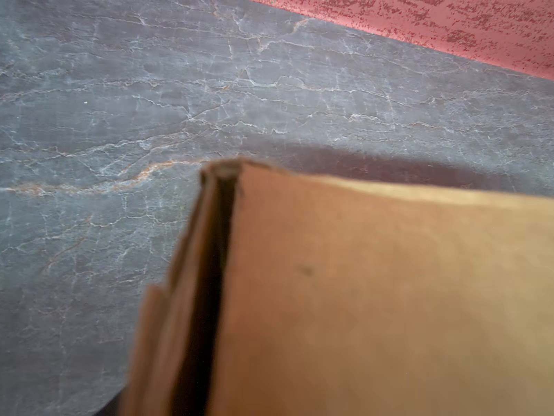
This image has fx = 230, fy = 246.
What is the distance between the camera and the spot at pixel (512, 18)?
Estimated at 0.321m.

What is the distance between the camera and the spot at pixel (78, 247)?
Estimated at 0.177m.

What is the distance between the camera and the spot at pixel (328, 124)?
Estimated at 0.255m.

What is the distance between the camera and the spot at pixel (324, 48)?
Estimated at 0.307m.

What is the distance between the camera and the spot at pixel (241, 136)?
Estimated at 0.234m.

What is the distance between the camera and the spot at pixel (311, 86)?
Estimated at 0.276m.

